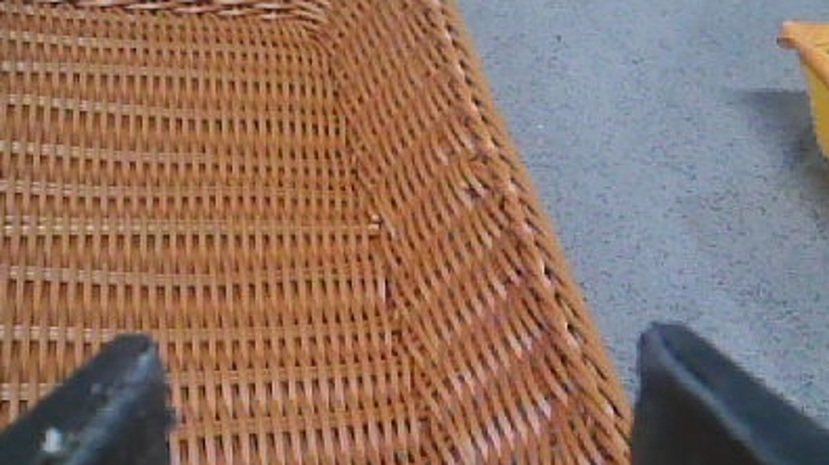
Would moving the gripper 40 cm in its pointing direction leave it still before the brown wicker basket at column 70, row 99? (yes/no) No.
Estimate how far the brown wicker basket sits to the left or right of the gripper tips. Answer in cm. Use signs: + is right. -12.4
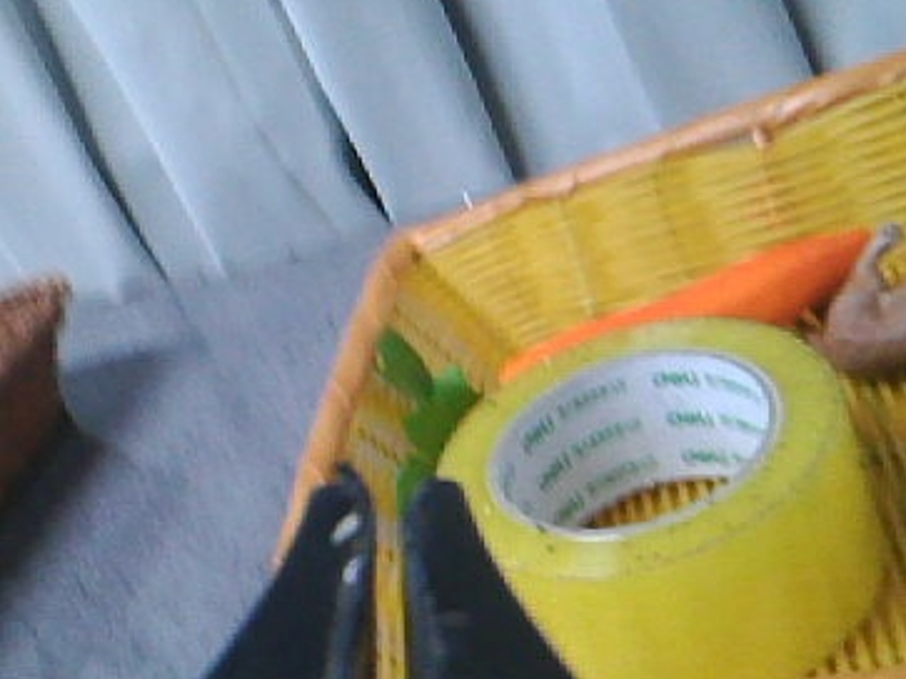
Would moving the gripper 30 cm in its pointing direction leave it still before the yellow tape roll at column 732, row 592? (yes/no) No.
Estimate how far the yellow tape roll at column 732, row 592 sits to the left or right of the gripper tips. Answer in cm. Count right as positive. 8.7
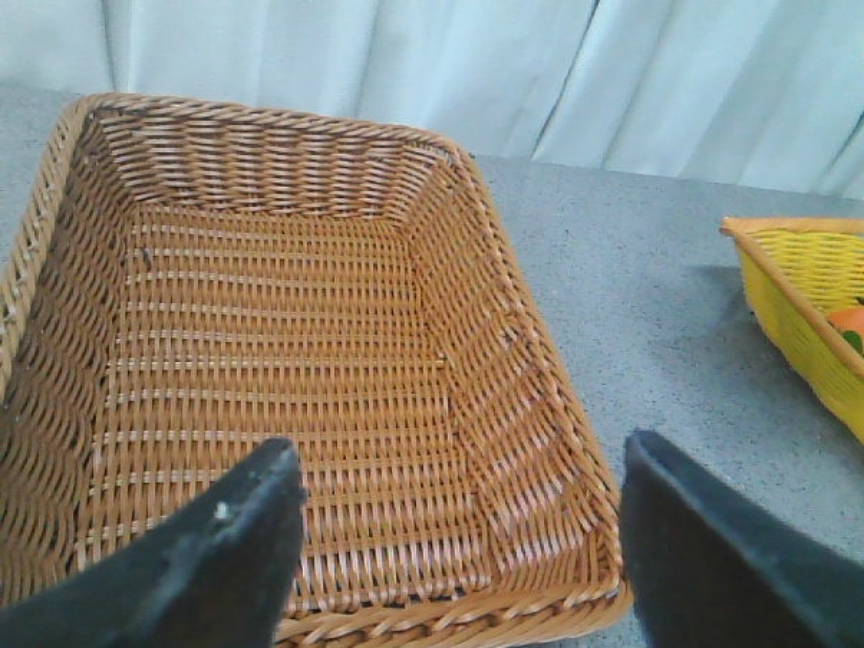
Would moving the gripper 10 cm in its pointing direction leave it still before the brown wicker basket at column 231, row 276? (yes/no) Yes.
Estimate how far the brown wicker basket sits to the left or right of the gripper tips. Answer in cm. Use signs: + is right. -12.5
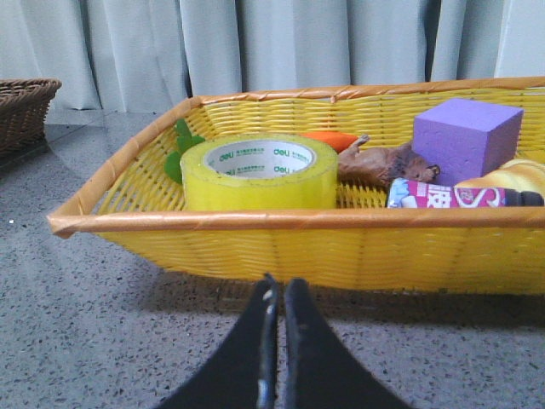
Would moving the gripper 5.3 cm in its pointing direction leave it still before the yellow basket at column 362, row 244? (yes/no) Yes.
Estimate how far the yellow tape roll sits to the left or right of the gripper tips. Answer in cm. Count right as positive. -0.7
